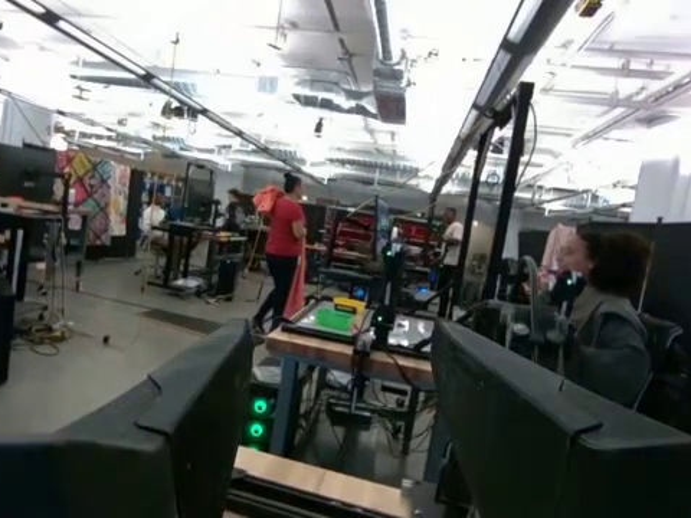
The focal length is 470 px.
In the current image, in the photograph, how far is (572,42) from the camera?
148.99 inches

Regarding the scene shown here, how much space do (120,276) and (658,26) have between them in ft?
20.321

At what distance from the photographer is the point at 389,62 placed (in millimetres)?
4128

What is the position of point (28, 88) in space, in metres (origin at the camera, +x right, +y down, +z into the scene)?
(-3.815, -2.057, 5.256)

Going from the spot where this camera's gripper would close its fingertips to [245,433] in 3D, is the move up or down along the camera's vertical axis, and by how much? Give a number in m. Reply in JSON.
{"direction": "down", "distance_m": 0.800}

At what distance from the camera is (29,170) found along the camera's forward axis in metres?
3.729

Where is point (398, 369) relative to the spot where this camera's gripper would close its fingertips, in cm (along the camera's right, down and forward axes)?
(17.9, 36.2, 152.8)

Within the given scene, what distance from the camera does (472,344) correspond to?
0.303ft

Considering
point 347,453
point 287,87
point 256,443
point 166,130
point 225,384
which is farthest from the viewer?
point 166,130

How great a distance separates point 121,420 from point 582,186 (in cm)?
584.7

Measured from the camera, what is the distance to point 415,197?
226.61 inches

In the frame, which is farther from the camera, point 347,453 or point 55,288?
point 55,288

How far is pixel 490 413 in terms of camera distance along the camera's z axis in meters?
0.081

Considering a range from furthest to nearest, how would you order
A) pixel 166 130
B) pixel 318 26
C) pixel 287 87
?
pixel 166 130 > pixel 287 87 > pixel 318 26

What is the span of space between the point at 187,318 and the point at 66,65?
342.2 centimetres

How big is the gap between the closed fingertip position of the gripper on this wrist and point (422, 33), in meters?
4.285

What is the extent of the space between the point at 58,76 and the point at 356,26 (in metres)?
3.757

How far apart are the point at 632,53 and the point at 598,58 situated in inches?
9.35

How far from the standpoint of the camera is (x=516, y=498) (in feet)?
0.243

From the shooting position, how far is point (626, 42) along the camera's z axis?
3.757 metres

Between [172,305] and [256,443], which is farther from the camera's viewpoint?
[172,305]

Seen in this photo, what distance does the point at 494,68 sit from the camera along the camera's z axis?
2.835 meters

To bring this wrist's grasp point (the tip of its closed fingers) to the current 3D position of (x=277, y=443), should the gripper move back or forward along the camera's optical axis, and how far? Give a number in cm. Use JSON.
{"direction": "forward", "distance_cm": 181.1}

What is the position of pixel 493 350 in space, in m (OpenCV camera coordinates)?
(0.027, 0.017, 0.090)

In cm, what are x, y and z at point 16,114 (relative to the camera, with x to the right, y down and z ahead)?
(-386.8, -170.7, 512.9)

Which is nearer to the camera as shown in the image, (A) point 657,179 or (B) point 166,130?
(A) point 657,179

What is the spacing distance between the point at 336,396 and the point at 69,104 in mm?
5069
